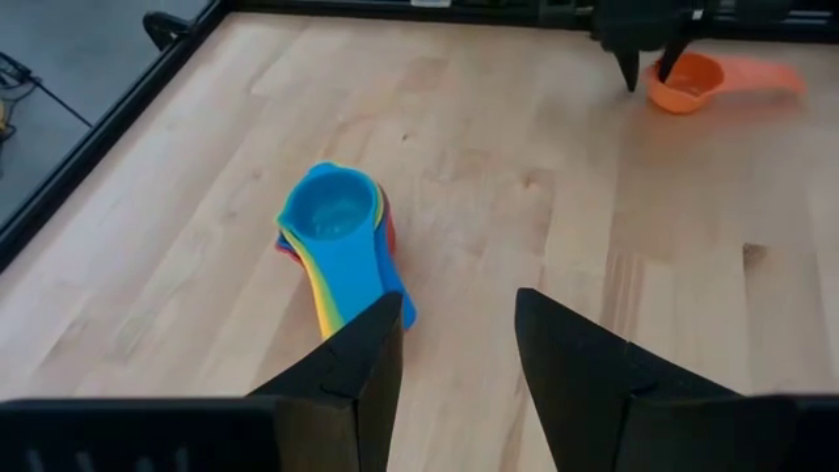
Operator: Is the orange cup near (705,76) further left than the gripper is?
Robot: No.
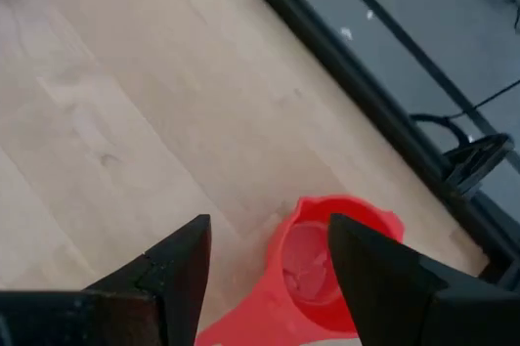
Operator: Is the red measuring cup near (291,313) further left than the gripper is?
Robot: No.
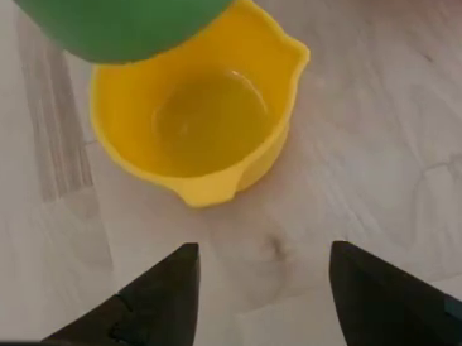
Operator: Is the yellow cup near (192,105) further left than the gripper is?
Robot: Yes.
